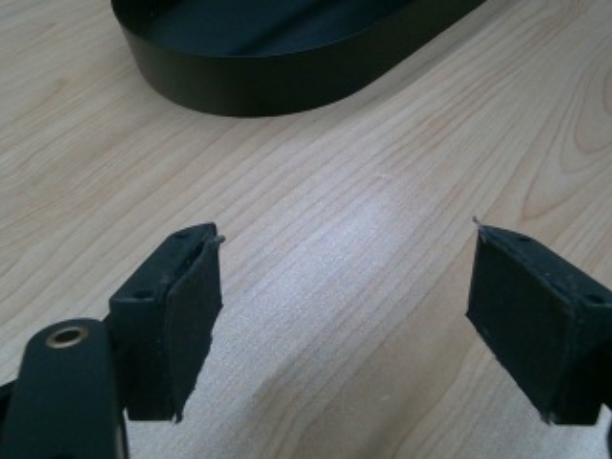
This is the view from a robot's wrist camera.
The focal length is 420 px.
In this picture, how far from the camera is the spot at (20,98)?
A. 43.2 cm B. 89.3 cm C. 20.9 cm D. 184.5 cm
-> C
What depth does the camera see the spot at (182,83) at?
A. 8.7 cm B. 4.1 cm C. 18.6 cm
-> C
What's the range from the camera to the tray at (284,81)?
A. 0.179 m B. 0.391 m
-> A
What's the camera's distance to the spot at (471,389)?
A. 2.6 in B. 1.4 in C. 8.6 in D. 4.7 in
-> D
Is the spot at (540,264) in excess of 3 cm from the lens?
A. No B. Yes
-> B
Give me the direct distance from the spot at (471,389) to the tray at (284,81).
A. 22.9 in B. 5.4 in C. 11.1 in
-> B
